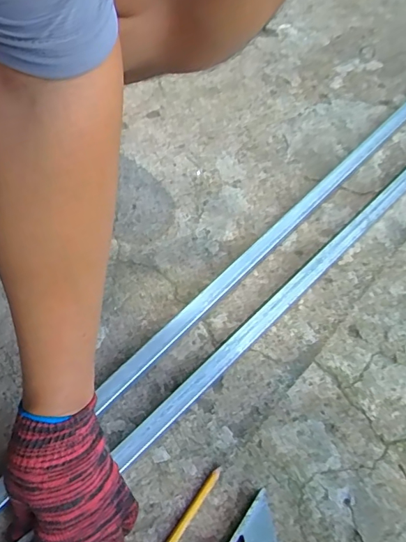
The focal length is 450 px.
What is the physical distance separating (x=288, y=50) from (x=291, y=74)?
2.51 inches

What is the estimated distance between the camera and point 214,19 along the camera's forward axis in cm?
27.7

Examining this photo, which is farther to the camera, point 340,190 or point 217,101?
point 217,101

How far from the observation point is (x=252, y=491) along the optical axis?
424 mm

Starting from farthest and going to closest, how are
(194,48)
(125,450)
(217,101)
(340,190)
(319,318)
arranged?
(217,101)
(340,190)
(319,318)
(125,450)
(194,48)

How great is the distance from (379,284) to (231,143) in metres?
0.286

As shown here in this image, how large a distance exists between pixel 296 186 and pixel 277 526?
42.8 cm

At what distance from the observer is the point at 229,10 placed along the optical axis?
0.894ft

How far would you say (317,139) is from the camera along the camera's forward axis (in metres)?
0.718

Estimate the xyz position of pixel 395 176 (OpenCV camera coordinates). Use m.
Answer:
(0.251, -0.126, 0.678)

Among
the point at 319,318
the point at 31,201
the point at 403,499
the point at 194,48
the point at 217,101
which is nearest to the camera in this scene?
the point at 31,201

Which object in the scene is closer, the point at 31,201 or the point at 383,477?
the point at 31,201

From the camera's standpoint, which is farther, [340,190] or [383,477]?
[340,190]

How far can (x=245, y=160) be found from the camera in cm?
67.4

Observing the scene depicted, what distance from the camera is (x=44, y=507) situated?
314 mm

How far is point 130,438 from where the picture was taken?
0.410 m

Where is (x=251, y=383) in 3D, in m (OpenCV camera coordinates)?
(0.047, 0.121, 0.488)

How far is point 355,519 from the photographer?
0.426 metres

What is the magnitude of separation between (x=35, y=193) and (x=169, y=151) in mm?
453

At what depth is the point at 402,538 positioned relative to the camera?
16.74 inches

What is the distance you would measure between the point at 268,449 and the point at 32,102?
1.243 feet

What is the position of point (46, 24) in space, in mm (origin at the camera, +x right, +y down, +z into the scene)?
(-69, -106, 192)

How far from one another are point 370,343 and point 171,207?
29.1 cm
